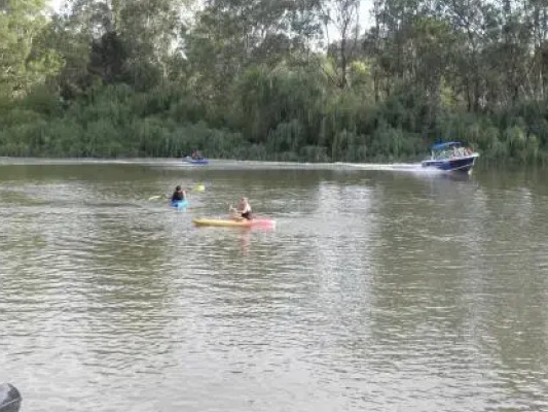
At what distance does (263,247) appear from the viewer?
86.2 feet

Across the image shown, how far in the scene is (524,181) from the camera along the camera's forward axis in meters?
52.4

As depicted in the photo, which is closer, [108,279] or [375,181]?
[108,279]

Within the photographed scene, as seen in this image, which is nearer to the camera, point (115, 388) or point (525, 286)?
point (115, 388)

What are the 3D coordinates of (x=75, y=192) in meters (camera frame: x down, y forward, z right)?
(-0.74, 45.58, -10.57)

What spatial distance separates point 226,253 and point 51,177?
34405 mm

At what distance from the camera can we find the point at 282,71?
262 ft

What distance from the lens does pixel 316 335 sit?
52.4ft

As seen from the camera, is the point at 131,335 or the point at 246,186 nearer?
the point at 131,335

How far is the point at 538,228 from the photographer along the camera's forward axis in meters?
30.7

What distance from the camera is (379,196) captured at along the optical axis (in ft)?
142

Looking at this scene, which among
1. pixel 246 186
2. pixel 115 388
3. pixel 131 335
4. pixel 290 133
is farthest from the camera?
pixel 290 133

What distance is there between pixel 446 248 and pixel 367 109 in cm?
5180

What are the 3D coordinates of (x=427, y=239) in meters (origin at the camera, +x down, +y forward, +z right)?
(1.10, 28.05, 5.06)

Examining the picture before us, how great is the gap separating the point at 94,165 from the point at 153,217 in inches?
1573

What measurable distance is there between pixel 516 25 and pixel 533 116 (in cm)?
903

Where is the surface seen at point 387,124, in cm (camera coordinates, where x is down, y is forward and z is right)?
(-731, 7601, 1012)

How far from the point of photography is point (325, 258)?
24399 millimetres

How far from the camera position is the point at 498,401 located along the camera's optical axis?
12394 millimetres

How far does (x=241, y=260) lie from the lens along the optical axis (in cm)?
2407

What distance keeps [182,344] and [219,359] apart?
3.75ft

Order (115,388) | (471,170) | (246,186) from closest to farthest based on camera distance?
(115,388) < (246,186) < (471,170)

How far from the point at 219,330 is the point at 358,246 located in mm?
10969
